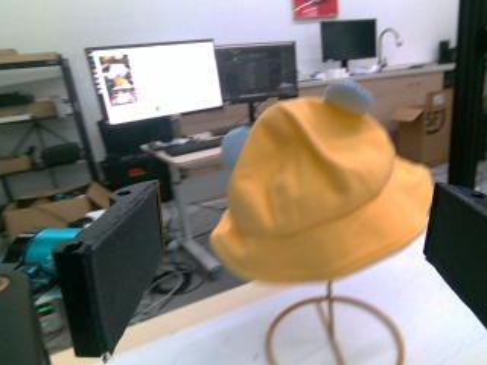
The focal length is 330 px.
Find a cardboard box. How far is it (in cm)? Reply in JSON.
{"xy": [423, 120], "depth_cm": 269.7}
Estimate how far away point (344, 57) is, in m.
3.246
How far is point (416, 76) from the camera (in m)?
3.008
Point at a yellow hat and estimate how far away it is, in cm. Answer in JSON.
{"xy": [329, 198], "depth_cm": 26.3}
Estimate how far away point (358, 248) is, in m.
0.247
